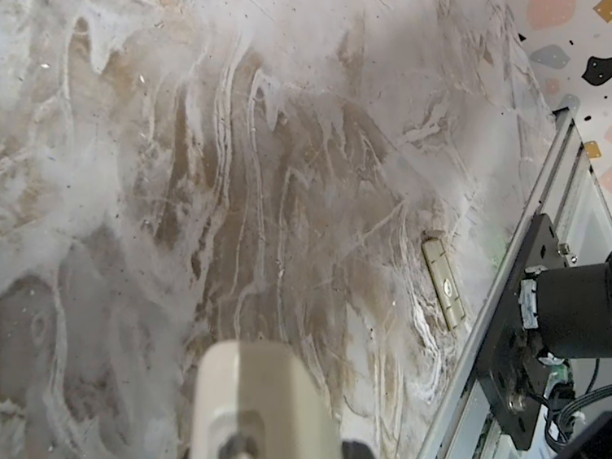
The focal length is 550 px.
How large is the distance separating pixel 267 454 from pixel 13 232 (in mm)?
137

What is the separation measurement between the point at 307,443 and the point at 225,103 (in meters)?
0.197

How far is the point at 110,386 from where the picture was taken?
0.191 metres

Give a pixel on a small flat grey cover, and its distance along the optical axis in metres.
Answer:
(443,279), 0.368 metres

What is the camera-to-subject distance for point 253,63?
0.881ft

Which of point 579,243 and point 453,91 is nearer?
point 453,91

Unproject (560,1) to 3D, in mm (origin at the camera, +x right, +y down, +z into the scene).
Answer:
(286, -244, 617)

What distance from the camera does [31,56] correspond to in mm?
183

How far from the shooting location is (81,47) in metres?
0.198

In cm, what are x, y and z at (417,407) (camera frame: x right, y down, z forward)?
(6.1, 9.1, 32.5)

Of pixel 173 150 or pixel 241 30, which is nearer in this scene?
pixel 173 150

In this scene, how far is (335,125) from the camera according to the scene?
1.021ft

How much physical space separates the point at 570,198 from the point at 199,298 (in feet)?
1.632

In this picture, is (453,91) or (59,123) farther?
(453,91)

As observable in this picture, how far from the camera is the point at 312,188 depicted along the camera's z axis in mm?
287

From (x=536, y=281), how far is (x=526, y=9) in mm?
351

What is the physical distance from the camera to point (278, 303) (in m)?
0.256

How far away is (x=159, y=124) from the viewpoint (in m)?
0.220
